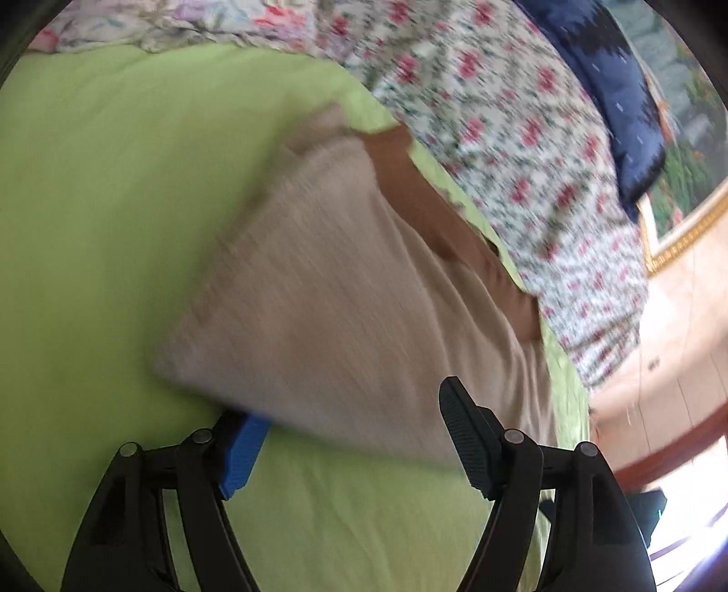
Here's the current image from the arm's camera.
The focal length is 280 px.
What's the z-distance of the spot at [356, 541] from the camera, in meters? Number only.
0.104

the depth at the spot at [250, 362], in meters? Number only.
0.097

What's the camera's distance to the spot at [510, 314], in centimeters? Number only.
36.7

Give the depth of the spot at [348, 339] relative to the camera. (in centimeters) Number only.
12.7

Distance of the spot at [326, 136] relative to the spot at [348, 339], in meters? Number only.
0.176

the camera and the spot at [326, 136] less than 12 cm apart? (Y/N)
N

